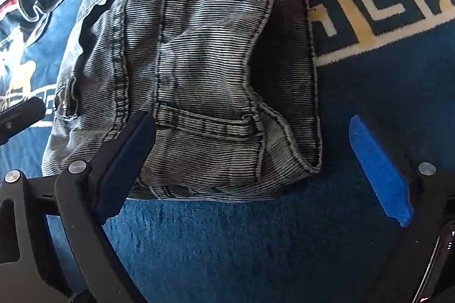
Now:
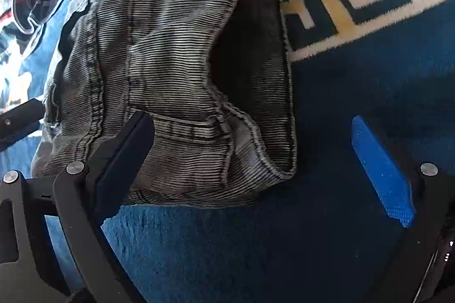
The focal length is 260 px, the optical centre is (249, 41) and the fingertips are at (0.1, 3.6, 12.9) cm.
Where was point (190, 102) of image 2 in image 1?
[225, 101]
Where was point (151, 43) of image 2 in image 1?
[184, 43]
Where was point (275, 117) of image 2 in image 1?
[303, 117]
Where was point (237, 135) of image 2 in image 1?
[269, 133]
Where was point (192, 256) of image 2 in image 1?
[213, 248]
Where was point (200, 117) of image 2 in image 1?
[234, 115]
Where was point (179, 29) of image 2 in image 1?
[216, 31]
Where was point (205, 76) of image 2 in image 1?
[244, 77]
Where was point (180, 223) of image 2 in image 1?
[202, 217]
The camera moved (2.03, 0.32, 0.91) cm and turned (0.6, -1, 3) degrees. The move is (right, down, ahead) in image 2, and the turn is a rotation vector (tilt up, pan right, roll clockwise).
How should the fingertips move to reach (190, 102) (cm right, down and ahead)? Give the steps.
In image 1: (225, 101)
Lens distortion: small
Corrected for the turn = (225, 101) rotated by (-0.6, 1, -3) degrees = (233, 105)
Disparity in x = 233 - 190 = 43 px
Pixels from centre = 233 - 249 = -16 px
Depth = (focal length × move right - pixels from centre × move ahead) / disparity = (260 × 2.03 - (-16) × 0.91) / 43 = (527.8 - (-14.56)) / 43 = 542.36 / 43 = 12.6 cm
Right of the camera = (x - centre x) × depth / focal length = (190 - 249) × 12.6 / 260 = -2.9 cm
Down from the camera = (y - centre y) × depth / focal length = (102 - 41) × 12.6 / 260 = 3.0 cm
From the fingertips = (right, down, depth) - fingertips = (-2.9, 3.0, 12.6) - (0.1, 3.6, 12.9) = (-3.0, -0.6, -0.3) cm
Between the fingers? maybe
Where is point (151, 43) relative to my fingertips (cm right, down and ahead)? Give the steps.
In image 1: (184, 43)
Lens distortion: too large to triangulate
Estimated depth ≈ 13.7 cm
Right of the camera ≈ -5.5 cm
Down from the camera ≈ 0.1 cm
From the fingertips = (right, down, depth) - fingertips = (-5.5, 0.1, 13.7) - (0.1, 3.6, 12.9) = (-5.6, -3.5, 0.8) cm
Between the fingers? no
